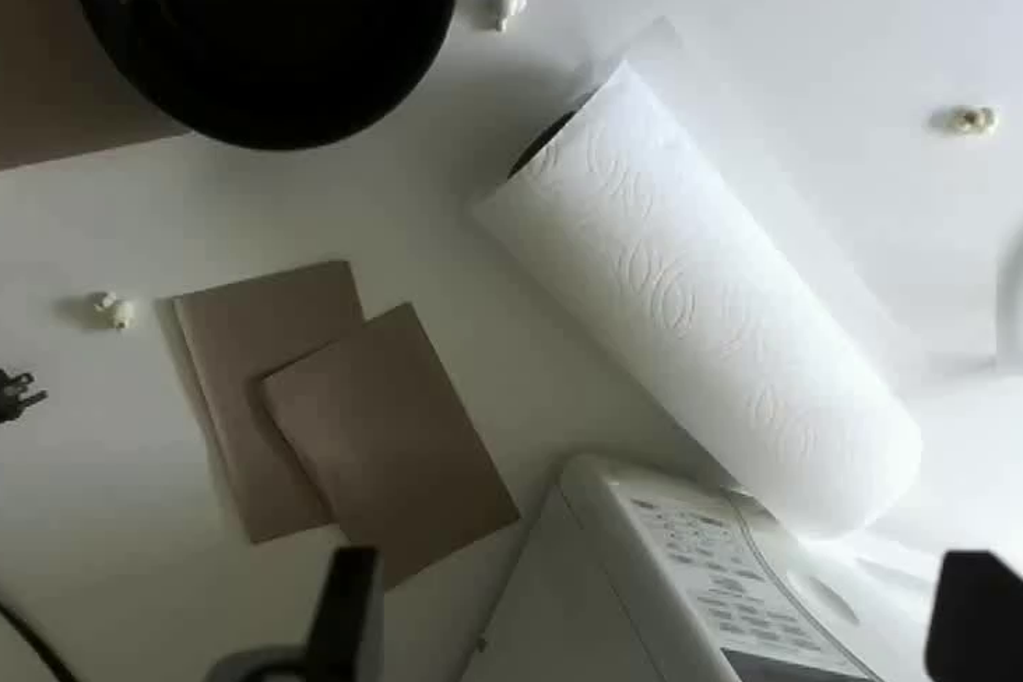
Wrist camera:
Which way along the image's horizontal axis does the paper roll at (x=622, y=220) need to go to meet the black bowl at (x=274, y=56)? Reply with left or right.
Left.
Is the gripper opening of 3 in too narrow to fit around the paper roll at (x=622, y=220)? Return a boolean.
True
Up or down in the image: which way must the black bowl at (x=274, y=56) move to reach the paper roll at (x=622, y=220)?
Down.
